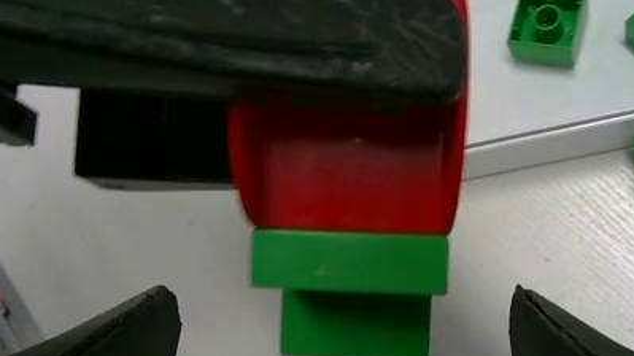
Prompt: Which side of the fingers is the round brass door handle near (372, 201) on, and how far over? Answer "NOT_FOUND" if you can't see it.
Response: NOT_FOUND

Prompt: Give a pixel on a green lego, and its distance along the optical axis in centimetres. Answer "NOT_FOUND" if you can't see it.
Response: (347, 261), 9.3 cm

